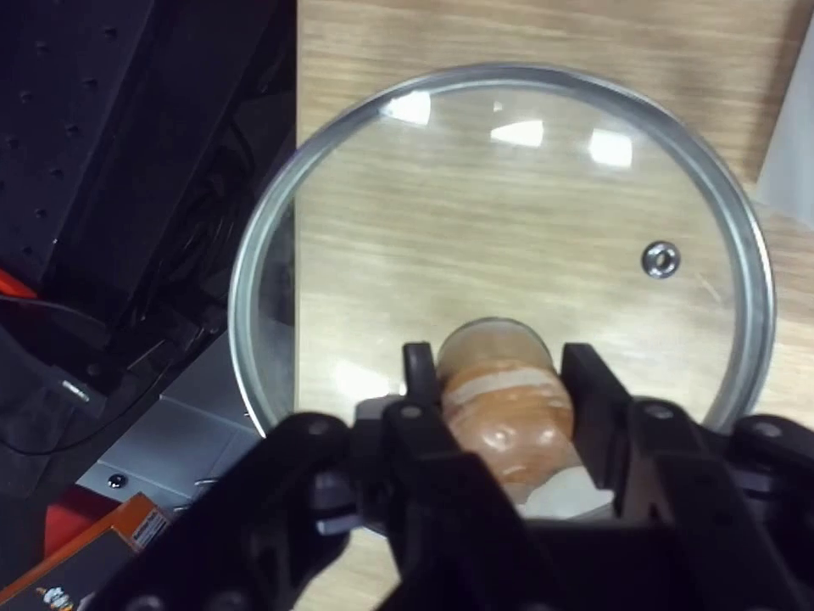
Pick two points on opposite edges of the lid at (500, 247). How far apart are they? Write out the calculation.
Real size: about 17.6 cm
Edges: (241, 249), (764, 245)
Apparent size = sqrt((764 - 241)^2 + (249 - 245)^2) = 523 px
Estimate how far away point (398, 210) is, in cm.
27.1
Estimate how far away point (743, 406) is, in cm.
20.8
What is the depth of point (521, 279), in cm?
27.3
